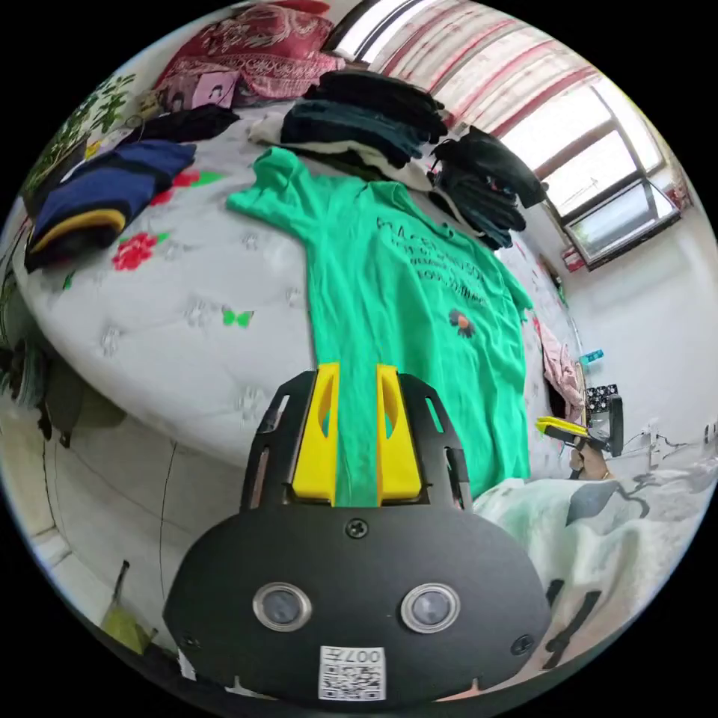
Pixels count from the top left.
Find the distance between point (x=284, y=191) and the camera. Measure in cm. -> 28.6 centimeters
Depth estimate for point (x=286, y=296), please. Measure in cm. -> 25.5 centimeters
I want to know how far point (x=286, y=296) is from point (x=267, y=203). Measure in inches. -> 7.4 inches
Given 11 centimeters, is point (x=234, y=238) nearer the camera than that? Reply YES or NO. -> NO
